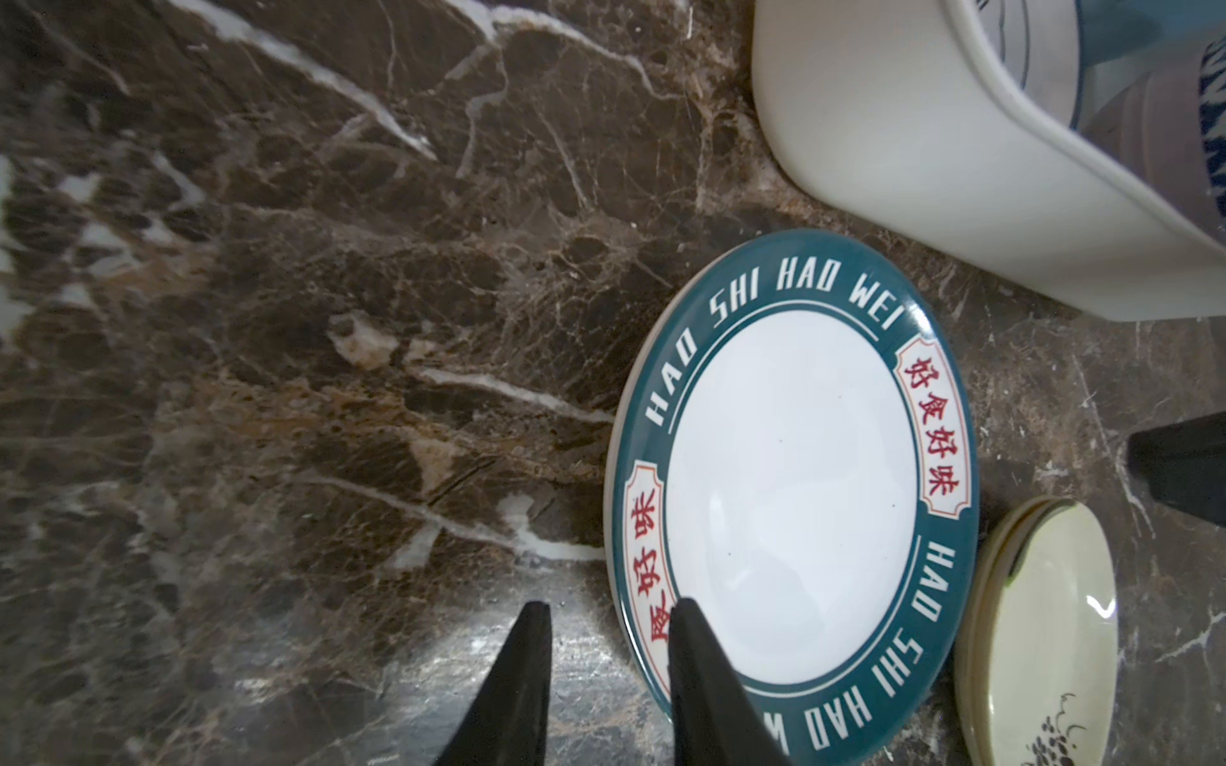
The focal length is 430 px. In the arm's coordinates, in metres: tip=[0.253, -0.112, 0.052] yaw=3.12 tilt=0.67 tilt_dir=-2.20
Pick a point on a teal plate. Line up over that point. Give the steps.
Teal plate: pixel (794, 472)
Going straight down, the gripper lands at: (544, 564)
Gap right in the image ≈ 0.098 m
Gap up in the image ≈ 0.022 m
Image right, in the arm's axes = (cos(yaw), sin(yaw)) = (cos(3.12), sin(3.12)) = (-1.000, 0.022)
Image up, in the arm's axes = (-sin(yaw), cos(yaw)) = (-0.022, -1.000)
Move = gap right × image right + gap up × image up = 0.098 × (-1.000, 0.022) + 0.022 × (-0.022, -1.000) = (-0.098, -0.020) m
New position = tip + move = (0.253, -0.112) + (-0.098, -0.020) = (0.155, -0.132) m
Length of the move = √((-0.098)² + (-0.020)²) = 0.100 m
Lined up to begin with (within 0.02 m)? 0.100 ≥ 0.02, so no
